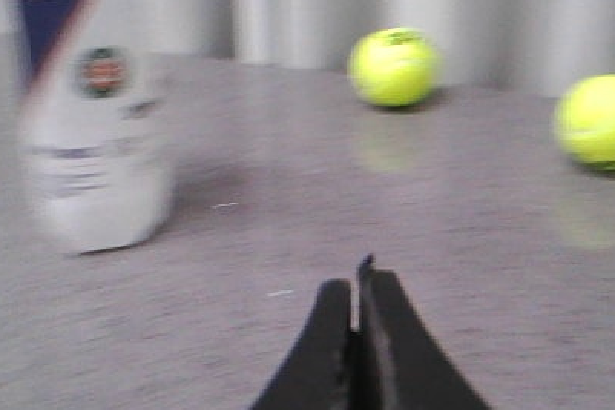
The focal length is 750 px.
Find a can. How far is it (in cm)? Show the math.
Pixel: (94, 151)
Edges: (22, 73), (150, 56)
Size in the image = √((150 - 22)² + (73 - 56)²) = 129 px
Actual size ≈ 6.6 cm
Distance = focal length × actual size / size in the image = 750 × 6.6 / 129 = 38.4 cm
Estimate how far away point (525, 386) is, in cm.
34.9
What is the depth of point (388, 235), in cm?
46.8
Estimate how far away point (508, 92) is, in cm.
69.1
